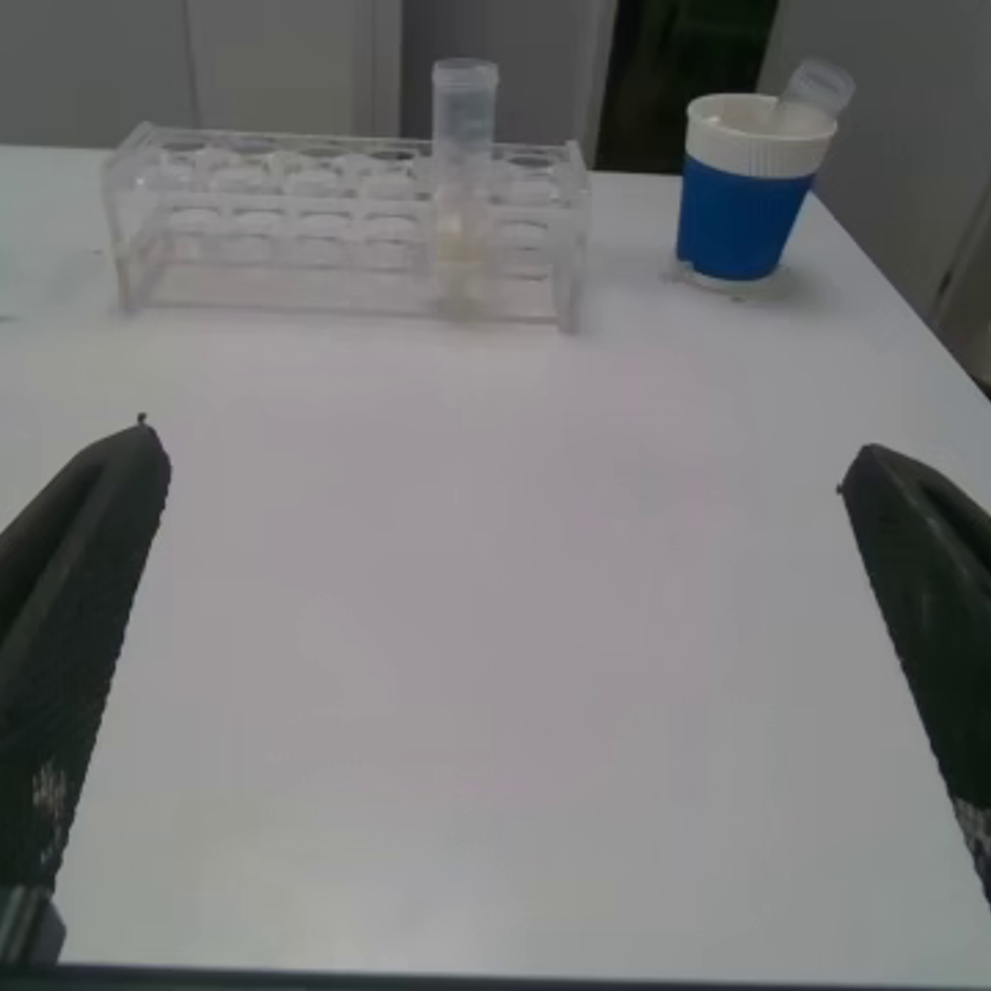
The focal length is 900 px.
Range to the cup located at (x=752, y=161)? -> 0.458 m
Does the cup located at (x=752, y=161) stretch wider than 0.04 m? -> yes
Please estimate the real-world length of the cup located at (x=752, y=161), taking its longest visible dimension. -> 0.102 m
